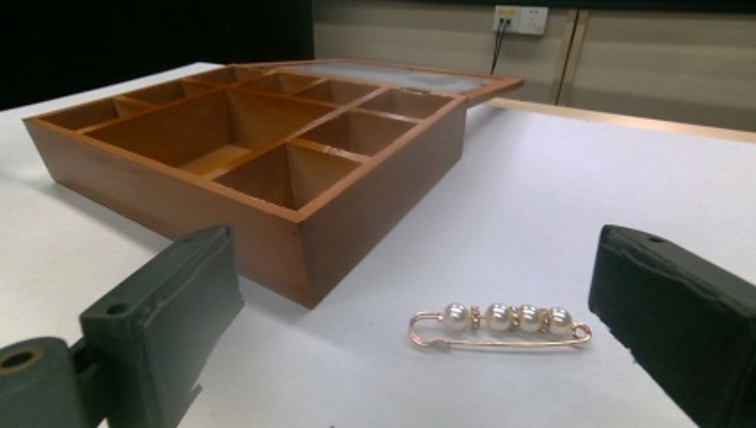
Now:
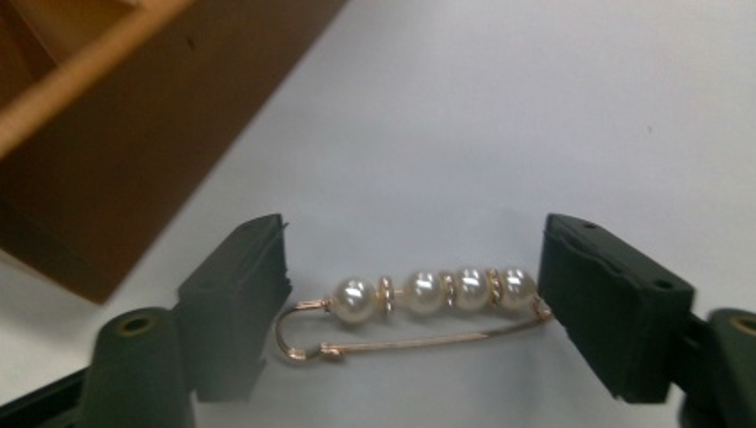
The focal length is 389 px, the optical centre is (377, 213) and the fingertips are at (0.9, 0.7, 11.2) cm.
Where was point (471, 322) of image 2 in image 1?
[530, 341]
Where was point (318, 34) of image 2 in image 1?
[432, 186]
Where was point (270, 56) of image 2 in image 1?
[407, 193]
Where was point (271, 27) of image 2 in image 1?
[411, 178]
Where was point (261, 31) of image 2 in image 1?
[405, 180]
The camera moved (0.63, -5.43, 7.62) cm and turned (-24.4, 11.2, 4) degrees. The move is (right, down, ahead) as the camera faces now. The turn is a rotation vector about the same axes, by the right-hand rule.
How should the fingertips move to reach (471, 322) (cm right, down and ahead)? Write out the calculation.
Same point in image 1: (530, 341)
Lens distortion: small
Corrected for the turn = (530, 341) rotated by (24.4, -11.2, -4) degrees = (445, 161)
Shift in y = 161 - 322 = -161 px
Pixels from centre = 161 - 213 = -52 px
Depth = (focal length * move down - pixels from centre * move ahead) / shift = (389 * (-5.43) - (-52) * 7.62) / (-161) = (-2112.27 - (-396.24)) / (-161) = -1716.03 / (-161) = 10.7 cm
Right of the camera = (x - centre x) * depth / focal length = (471 - 377) * 10.7 / 389 = 2.6 cm
Down from the camera = (y - centre y) * depth / focal length = (322 - 213) * 10.7 / 389 = 3.0 cm
Offset = (right, down, depth) - fingertips = (2.6, 3.0, 10.7) - (0.9, 0.7, 11.2) = (1.7, 2.3, -0.5) cm
Is that point where the fingertips would close? no
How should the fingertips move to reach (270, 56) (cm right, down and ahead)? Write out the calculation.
Same point in image 1: (407, 193)
Lens distortion: small
Corrected for the turn = (407, 193) rotated by (24.4, -11.2, -4) degrees = (320, 11)
Shift in x = 320 - 270 = 50 px
Pixels from centre = 320 - 377 = -57 px
Depth = (focal length * move right - pixels from centre * move ahead) / shift = (389 * 0.63 - (-57) * 7.62) / 50 = (245.07 - (-434.34)) / 50 = 679.41 / 50 = 13.6 cm
Right of the camera = (x - centre x) * depth / focal length = (270 - 377) * 13.6 / 389 = -3.7 cm
Down from the camera = (y - centre y) * depth / focal length = (56 - 213) * 13.6 / 389 = -5.5 cm
Offset = (right, down, depth) - fingertips = (-3.7, -5.5, 13.6) - (0.9, 0.7, 11.2) = (-4.6, -6.2, 2.4) cm
Is that point where the fingertips would close? no
